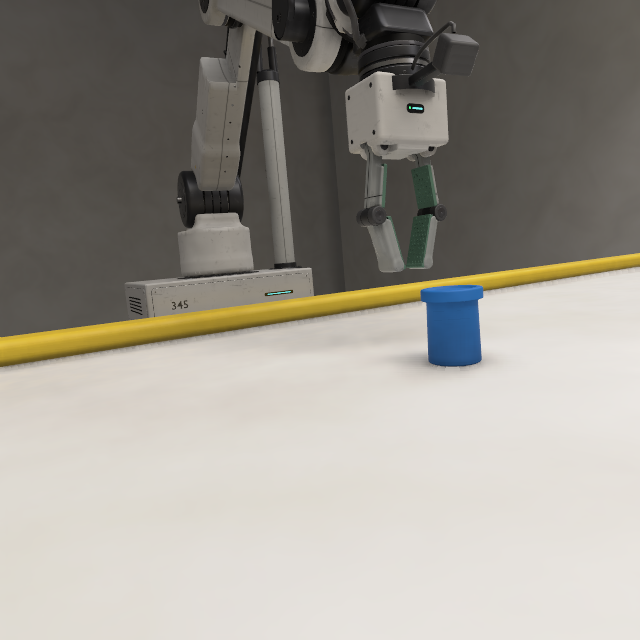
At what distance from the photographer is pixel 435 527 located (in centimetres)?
16.9

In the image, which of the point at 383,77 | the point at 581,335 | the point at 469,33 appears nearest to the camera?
the point at 383,77

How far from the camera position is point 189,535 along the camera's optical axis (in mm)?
177

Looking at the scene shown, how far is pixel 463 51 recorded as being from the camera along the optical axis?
349 millimetres

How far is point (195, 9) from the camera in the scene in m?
5.035

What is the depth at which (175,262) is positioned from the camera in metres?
5.108

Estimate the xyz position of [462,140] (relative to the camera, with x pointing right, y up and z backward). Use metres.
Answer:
(1.121, 1.412, -3.916)

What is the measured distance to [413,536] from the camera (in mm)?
165

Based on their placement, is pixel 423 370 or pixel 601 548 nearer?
pixel 601 548

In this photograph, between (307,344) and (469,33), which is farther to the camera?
(469,33)

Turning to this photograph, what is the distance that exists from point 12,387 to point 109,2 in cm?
542.8

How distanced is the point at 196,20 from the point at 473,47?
5659 mm

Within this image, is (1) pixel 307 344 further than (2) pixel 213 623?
Yes

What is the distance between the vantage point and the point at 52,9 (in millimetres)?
4410

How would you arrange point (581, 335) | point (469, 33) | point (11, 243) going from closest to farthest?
point (581, 335)
point (469, 33)
point (11, 243)

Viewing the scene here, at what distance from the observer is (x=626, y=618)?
123 millimetres

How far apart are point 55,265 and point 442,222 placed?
3492 mm

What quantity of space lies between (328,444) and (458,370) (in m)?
0.161

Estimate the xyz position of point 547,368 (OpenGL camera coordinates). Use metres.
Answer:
(0.164, -0.035, -0.359)

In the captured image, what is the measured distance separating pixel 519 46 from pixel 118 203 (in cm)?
366.0

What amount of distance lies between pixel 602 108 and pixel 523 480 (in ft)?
11.398

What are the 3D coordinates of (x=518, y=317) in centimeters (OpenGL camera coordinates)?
(23.9, 0.3, -60.0)

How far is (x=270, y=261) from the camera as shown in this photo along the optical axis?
564.7 cm
